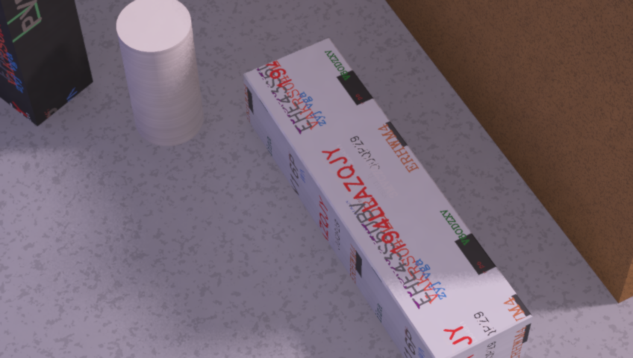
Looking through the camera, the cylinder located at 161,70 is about 25.3 inches away.
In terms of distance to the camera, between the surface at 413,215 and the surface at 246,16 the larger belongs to the surface at 246,16.
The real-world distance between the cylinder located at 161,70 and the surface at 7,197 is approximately 4.0 inches.
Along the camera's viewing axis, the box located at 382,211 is 24.5 inches out.
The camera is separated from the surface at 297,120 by 25.7 inches.
